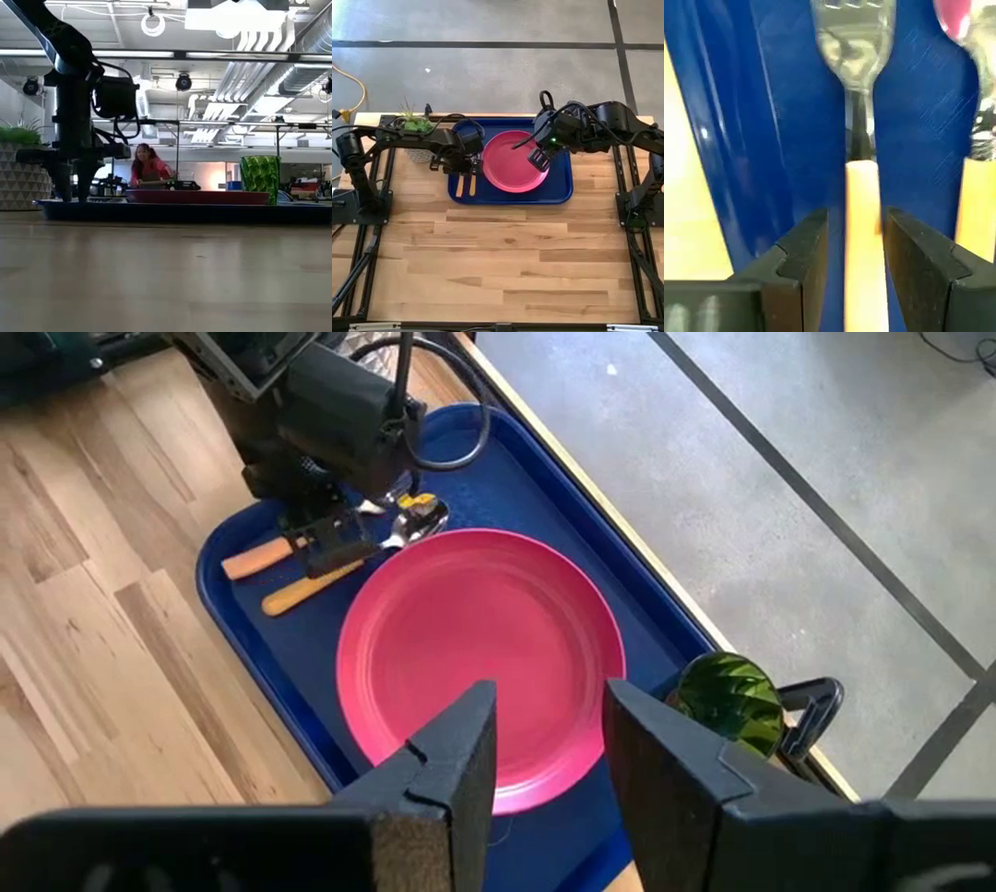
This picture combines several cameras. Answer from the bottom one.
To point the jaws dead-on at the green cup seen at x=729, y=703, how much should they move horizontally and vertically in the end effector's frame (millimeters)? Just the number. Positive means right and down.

[178, 167]

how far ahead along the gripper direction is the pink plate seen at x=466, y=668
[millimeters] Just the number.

319

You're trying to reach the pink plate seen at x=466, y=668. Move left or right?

left

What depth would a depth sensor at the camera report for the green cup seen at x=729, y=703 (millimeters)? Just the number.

431

